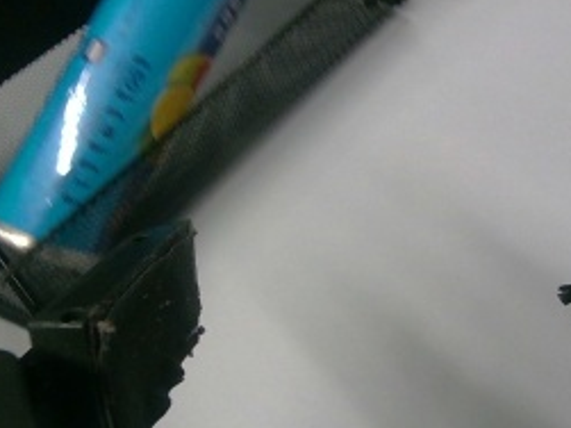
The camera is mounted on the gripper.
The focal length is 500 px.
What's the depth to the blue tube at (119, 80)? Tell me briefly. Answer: Measured from the camera, the blue tube at (119, 80) is 245 mm away.
